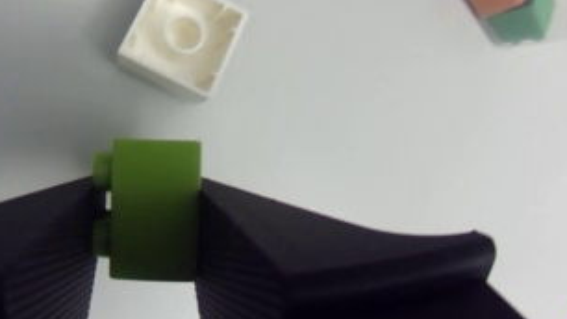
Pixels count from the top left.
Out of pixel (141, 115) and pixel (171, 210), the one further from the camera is pixel (141, 115).
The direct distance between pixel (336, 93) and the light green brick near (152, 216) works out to 4 in.
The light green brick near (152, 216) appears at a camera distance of 4 in.
